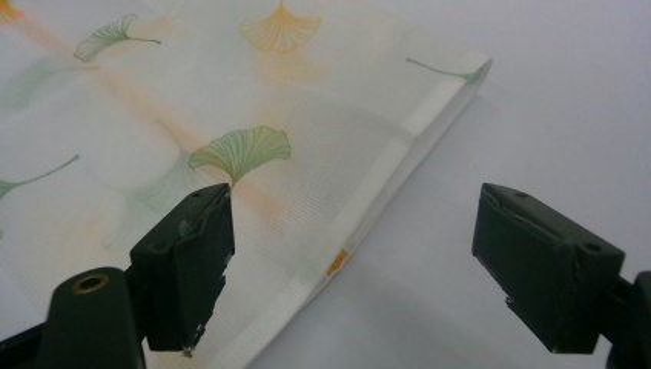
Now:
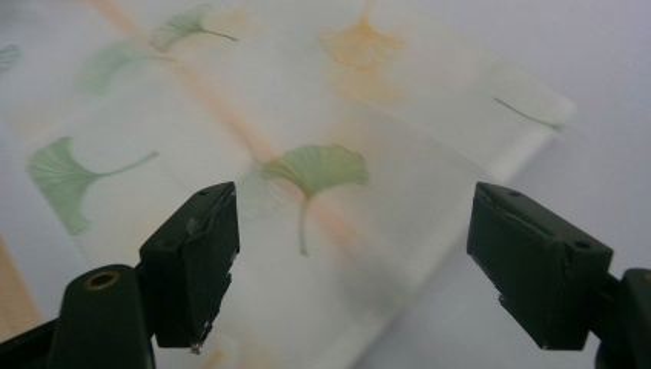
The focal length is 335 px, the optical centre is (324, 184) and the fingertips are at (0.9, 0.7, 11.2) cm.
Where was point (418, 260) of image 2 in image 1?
[344, 222]
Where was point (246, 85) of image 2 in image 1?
[170, 82]
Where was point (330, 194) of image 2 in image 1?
[255, 172]
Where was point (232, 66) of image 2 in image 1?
[156, 67]
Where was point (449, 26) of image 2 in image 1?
[363, 2]
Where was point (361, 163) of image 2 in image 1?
[285, 139]
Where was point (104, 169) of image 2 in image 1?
[22, 178]
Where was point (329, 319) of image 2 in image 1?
[255, 292]
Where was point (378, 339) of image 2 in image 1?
[305, 305]
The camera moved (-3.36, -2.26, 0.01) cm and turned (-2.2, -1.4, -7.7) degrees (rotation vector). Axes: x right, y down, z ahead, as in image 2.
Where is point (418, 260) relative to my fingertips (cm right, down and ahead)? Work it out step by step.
In image 1: (344, 222)
Lens distortion: small
Corrected for the turn = (344, 222) rotated by (2.2, 1.4, 7.7) degrees = (348, 212)
Parallax in x = 348 - 418 = -70 px
Pixels from centre = 348 - 324 = 24 px
Depth = (focal length * move right - pixels from centre * move ahead) / parallax = (335 * (-3.36) - 24 * 0.01) / (-70) = (-1125.6 - 0.24) / (-70) = -1125.84 / (-70) = 16.1 cm
Right of the camera = (x - centre x) * depth / focal length = (418 - 324) * 16.1 / 335 = 4.5 cm
Down from the camera = (y - centre y) * depth / focal length = (260 - 184) * 16.1 / 335 = 3.7 cm
Offset = (right, down, depth) - fingertips = (4.5, 3.7, 16.1) - (0.9, 0.7, 11.2) = (3.6, 3.0, 4.9) cm
Would closing now pinch that exact spot? no
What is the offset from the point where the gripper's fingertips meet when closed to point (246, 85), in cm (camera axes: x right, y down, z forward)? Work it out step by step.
In image 1: (170, 82)
Lens distortion: small
Corrected for the turn = (170, 82) rotated by (2.2, 1.4, 7.7) degrees = (194, 50)
Parallax in x = 194 - 246 = -52 px
Pixels from centre = 194 - 324 = -130 px
Depth = (focal length * move right - pixels from centre * move ahead) / parallax = (335 * (-3.36) - (-130) * 0.01) / (-52) = (-1125.6 - (-1.3)) / (-52) = -1124.3 / (-52) = 21.6 cm
Right of the camera = (x - centre x) * depth / focal length = (246 - 324) * 21.6 / 335 = -5.0 cm
Down from the camera = (y - centre y) * depth / focal length = (85 - 184) * 21.6 / 335 = -6.4 cm
Offset = (right, down, depth) - fingertips = (-5.0, -6.4, 21.6) - (0.9, 0.7, 11.2) = (-5.9, -7.1, 10.4) cm
Would closing now pinch that exact spot? no
